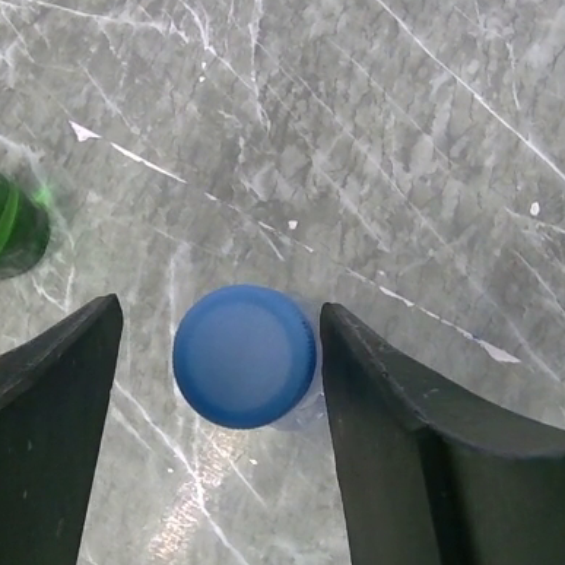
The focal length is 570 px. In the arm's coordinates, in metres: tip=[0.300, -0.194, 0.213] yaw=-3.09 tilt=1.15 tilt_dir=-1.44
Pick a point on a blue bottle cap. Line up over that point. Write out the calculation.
Blue bottle cap: at (246, 352)
Going straight down, the gripper lands at: (221, 316)
Gap right in the picture ≈ 0.007 m
Gap up in the picture ≈ -0.009 m
Picture right, in the arm's axes = (cos(yaw), sin(yaw)) = (cos(-3.09), sin(-3.09)) = (-0.999, -0.052)
Picture up, in the arm's axes = (-sin(yaw), cos(yaw)) = (0.052, -0.999)
Move = gap right × picture right + gap up × picture up = 0.007 × (-0.999, -0.052) + (-0.009) × (0.052, -0.999) = (-0.007, 0.009) m
Goal = tip + move = (0.300, -0.194) + (-0.007, 0.009) = (0.293, -0.185) m
Distance to move = √((-0.007)² + 0.009²) = 0.011 m
Lined up to begin with (within 0.02 m)? 0.011 < 0.02, so yes
